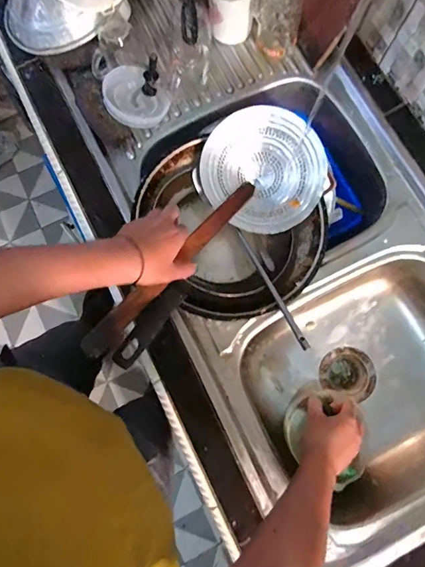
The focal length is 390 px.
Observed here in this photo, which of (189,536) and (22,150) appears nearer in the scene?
(189,536)

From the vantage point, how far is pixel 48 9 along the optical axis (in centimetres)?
65.2

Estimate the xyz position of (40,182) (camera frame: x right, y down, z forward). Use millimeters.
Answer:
(-718, -430, 1592)

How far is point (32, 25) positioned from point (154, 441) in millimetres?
803

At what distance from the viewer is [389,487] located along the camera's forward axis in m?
0.704

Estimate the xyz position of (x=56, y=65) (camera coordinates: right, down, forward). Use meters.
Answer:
(-0.292, -0.410, 0.698)

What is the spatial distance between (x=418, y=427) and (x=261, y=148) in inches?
22.85

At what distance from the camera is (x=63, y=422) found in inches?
14.80

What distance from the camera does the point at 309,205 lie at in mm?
636

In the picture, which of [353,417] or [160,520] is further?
[353,417]

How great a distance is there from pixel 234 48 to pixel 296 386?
2.198 ft

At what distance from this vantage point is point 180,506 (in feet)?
4.435

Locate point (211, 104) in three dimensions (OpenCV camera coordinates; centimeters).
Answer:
(-0.2, -34.0, 70.6)

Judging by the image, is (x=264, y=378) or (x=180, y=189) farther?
(x=264, y=378)

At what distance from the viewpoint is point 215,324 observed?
638 millimetres

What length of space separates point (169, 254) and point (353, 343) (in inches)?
18.73

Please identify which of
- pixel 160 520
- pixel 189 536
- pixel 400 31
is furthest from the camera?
pixel 189 536

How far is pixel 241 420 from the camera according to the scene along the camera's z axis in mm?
617

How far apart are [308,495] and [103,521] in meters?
0.291

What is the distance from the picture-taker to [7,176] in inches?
63.47

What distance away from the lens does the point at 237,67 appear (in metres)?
0.714

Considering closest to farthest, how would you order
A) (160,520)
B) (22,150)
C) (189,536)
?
(160,520) → (189,536) → (22,150)

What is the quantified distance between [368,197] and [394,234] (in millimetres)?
129
